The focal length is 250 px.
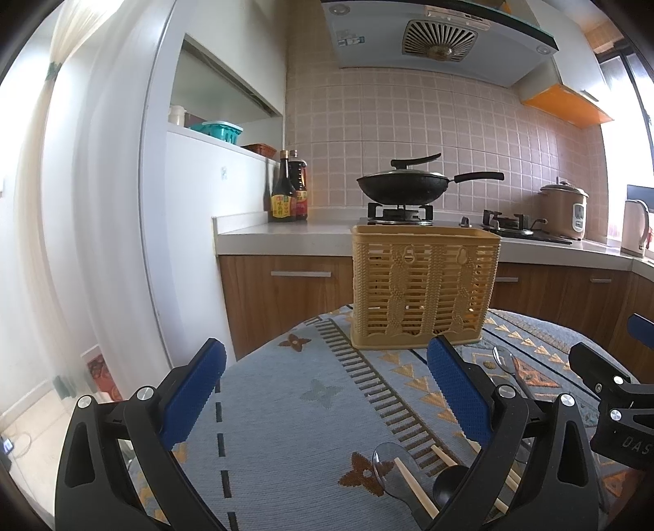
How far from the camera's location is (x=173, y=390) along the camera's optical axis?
6.7 centimetres

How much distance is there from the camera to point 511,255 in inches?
19.30

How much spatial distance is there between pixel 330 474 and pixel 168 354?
0.42 metres

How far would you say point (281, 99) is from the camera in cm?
96.8

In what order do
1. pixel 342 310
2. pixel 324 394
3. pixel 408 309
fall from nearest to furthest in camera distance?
pixel 324 394 → pixel 408 309 → pixel 342 310

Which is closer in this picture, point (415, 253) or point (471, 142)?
point (415, 253)

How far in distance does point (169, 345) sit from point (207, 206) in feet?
1.11

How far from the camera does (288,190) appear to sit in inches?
35.19

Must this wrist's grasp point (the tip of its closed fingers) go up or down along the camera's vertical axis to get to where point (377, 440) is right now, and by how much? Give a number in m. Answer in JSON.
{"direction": "down", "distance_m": 0.108}

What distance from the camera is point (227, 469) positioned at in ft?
0.46

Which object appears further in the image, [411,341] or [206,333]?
[206,333]

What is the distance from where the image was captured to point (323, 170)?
1.09m

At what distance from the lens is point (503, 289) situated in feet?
1.73

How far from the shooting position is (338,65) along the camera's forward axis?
0.92 metres

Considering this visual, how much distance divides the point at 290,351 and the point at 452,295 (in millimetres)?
213

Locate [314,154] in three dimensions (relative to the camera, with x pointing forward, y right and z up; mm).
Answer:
(1071, -56, 535)

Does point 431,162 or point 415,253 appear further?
point 431,162

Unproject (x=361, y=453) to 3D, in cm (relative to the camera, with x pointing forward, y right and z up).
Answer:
(16.2, 2.8, -14.7)

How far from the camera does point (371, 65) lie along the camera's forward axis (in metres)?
0.90

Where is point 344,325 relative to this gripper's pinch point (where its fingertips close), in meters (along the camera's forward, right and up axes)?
(0.237, 0.027, -0.047)

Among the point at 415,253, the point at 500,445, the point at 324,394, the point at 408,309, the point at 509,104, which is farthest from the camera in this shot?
the point at 509,104

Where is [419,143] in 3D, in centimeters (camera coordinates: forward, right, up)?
(98.6, 42.1, 57.7)

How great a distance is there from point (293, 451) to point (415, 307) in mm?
209

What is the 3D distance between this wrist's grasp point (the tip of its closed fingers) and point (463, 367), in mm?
73

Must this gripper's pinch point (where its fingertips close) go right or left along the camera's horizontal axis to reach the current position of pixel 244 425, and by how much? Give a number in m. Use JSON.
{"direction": "left", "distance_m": 0.075}

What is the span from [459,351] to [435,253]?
5.33 inches

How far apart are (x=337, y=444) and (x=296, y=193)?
0.88 meters
